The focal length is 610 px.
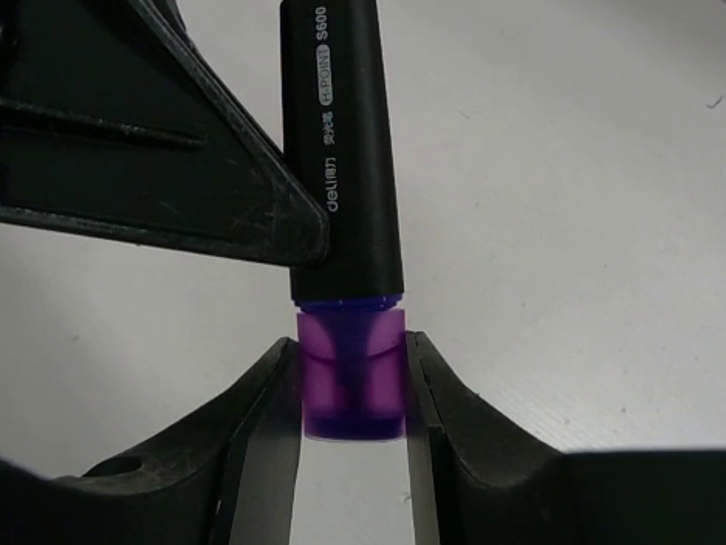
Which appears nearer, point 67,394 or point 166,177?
point 166,177

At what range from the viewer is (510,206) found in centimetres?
42.9

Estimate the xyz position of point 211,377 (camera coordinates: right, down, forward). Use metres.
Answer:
(-0.090, 0.062, 0.367)

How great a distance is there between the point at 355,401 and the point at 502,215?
312 millimetres

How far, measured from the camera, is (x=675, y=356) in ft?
1.261

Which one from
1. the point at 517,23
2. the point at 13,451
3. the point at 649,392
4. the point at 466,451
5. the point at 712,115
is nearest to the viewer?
the point at 466,451

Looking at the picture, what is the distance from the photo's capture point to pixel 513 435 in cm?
8.5

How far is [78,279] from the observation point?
1.285ft

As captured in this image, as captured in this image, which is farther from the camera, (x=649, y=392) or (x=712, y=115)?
(x=712, y=115)

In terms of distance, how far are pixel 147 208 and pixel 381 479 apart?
0.835 feet

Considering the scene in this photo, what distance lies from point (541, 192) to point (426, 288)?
4.55 inches

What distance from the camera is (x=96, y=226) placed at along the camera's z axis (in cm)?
13.3

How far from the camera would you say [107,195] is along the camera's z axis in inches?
5.22

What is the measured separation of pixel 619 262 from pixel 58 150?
1.217 ft

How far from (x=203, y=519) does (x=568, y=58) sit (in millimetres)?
514

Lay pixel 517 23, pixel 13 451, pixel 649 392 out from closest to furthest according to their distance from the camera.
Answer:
pixel 13 451 → pixel 649 392 → pixel 517 23

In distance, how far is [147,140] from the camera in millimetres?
132

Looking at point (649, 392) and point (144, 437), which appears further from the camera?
point (649, 392)

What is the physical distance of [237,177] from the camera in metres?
0.135

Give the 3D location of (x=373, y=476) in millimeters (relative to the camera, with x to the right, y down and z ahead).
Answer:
(6, 115, 345)

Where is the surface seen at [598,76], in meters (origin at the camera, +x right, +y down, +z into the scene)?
(0.191, -0.159, 0.488)

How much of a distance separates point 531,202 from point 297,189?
326mm

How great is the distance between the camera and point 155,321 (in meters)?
0.382
